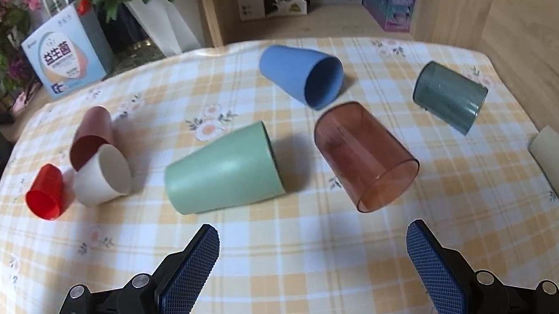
In this photo, which way should my eyes move to go from the green cup at 232,171 to the dark teal cup at 451,97, right or left? Answer: right
Taking error as where the robot ended minus where it should be, in image x increasing rightward: if it should be at the blue cup at 304,76 but ended at the dark teal cup at 451,97, is the error positive or negative? Answer: positive
To correct an aim that landed on the blue cup at 304,76 when the white cup at 103,178 was the target, which way in the image should it move, left or right? Answer: left
When the green cup at 232,171 is pulled away from the white cup at 103,178, which side of the green cup at 232,171 goes last, left or right? Answer: left
